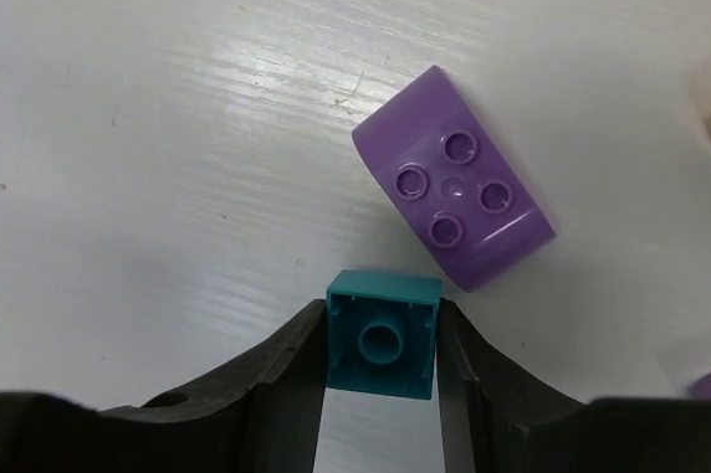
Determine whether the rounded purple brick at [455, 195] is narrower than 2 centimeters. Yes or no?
No.

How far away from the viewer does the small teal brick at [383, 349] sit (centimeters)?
Approximately 14 centimeters.

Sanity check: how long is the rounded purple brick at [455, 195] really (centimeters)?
Approximately 6 centimeters.

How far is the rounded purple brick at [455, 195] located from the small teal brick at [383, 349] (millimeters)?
Approximately 47 millimeters.

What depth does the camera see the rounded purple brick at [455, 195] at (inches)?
Approximately 5 inches.

